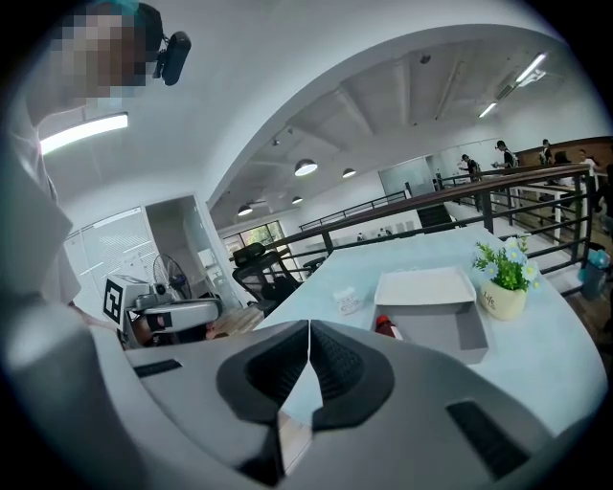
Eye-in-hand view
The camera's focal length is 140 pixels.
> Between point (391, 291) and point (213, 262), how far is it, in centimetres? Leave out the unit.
305.4
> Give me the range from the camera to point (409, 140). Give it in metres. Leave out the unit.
4.049
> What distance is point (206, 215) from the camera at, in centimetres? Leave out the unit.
229.2
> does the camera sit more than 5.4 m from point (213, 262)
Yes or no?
no
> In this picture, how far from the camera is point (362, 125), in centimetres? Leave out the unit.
396.9
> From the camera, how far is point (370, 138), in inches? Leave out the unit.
185.8
